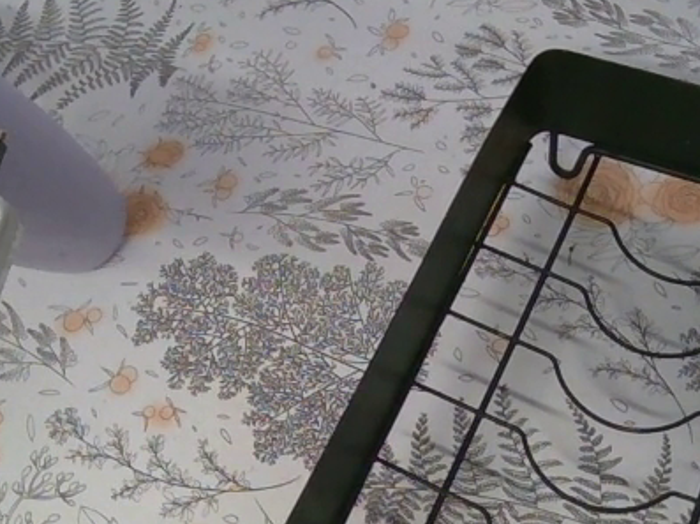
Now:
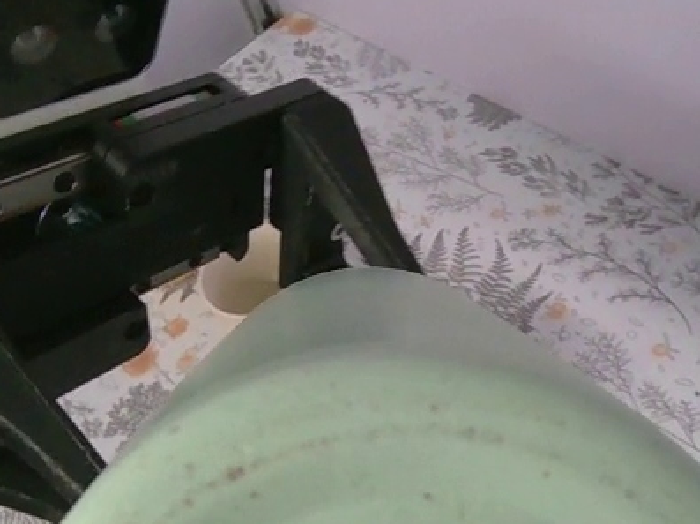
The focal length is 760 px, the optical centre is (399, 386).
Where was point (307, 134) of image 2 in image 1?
moved
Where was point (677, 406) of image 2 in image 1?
[354, 104]
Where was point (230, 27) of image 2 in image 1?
out of view
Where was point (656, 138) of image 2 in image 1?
out of view
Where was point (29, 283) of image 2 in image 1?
out of view
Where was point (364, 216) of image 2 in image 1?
moved
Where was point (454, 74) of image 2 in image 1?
out of view
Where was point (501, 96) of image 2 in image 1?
out of view
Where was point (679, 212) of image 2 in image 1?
out of view
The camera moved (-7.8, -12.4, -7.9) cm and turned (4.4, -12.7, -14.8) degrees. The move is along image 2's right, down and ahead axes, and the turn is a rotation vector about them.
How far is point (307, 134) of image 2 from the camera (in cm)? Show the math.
In image 1: it moved, so can't triangulate
Depth by eye ~ 20.4 cm
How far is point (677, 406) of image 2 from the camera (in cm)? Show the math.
In image 1: (354, 104)
Lens distortion: small
With the camera's turn undone = (354, 104) rotated by (-4.4, 12.7, 14.8) degrees = (587, 183)
Parallax in y = 183 - 406 = -223 px
Pixels from centre = 183 - 386 = -203 px
Depth = (focal length * move down - pixels from centre * move ahead) / parallax = (760 * (-12.4) - (-203) * (-7.9)) / (-223) = (-9424 - 1603.7) / (-223) = -11027.7 / (-223) = 49.5 cm
